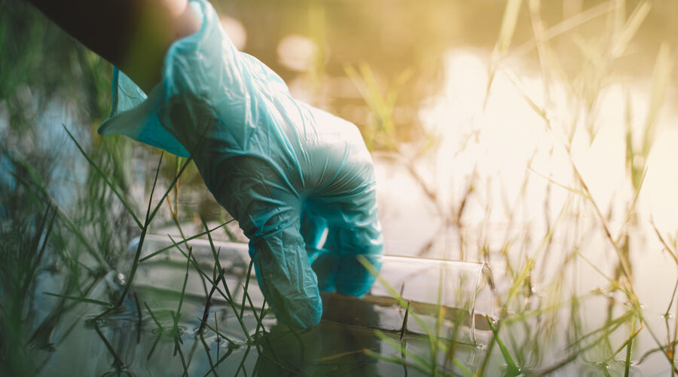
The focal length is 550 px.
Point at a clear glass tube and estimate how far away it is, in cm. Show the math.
Location: (380, 307)
Opposite edges: (130, 246), (492, 310)
Size in pixels = √((492 − 130)² + (310 − 246)²) = 368 px
Real size ≈ 19.5 cm
Depth = focal length × real size / size in pixels = 550 × 19.5 / 368 = 29.1 cm
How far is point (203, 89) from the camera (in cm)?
25.4
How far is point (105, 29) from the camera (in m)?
0.243
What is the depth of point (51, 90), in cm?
38.8
